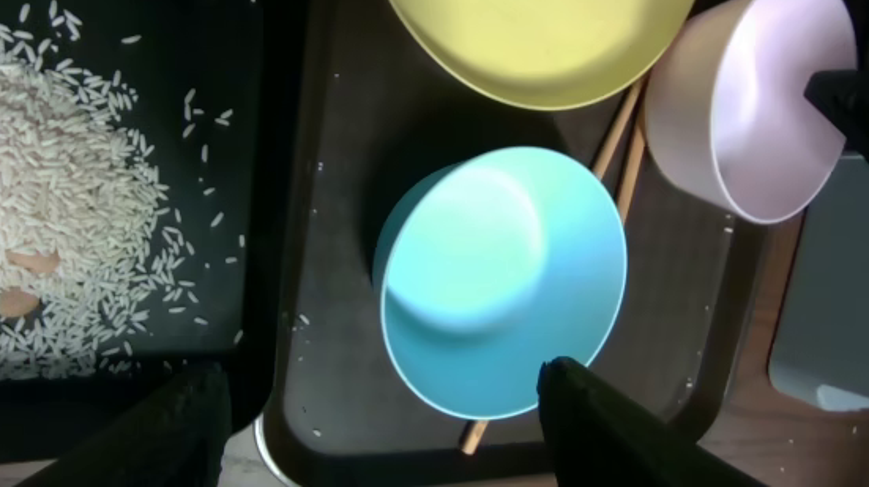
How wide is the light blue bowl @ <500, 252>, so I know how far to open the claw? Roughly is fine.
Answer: Close to 11 cm.
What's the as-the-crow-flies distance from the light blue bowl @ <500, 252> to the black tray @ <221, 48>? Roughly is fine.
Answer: Close to 16 cm.
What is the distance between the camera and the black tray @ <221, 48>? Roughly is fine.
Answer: It's about 21 cm away.
